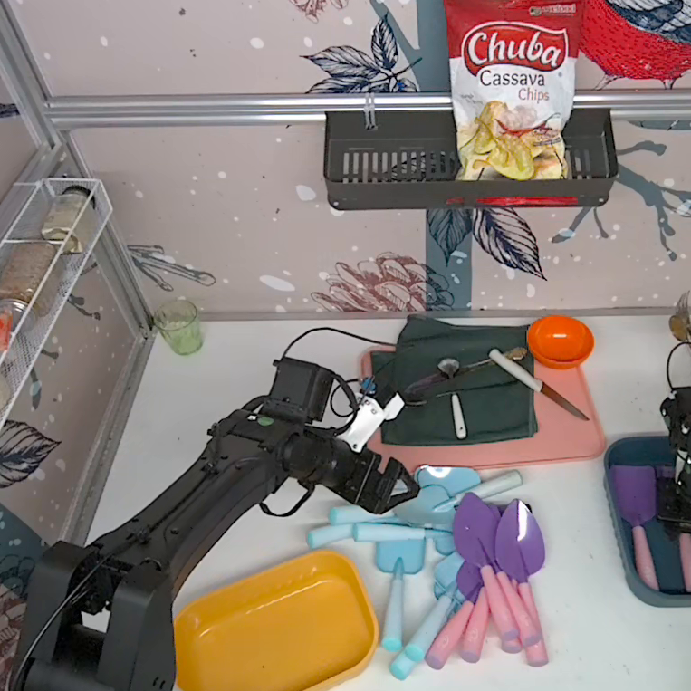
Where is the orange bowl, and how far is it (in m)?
(553, 340), 1.129 m
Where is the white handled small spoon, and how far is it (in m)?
(460, 428), 1.057 m
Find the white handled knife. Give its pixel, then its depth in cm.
(521, 375), 112.0 cm
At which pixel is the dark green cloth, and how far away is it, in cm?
(476, 379), 112.6 cm
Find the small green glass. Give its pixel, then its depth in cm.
(177, 320), 118.6 cm
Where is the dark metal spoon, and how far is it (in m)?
(446, 367), 1.152 m
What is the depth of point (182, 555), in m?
0.49
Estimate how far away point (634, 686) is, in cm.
82.9
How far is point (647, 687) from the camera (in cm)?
82.9
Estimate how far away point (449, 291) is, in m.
1.25
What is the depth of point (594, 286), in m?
1.24
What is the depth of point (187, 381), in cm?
115.5
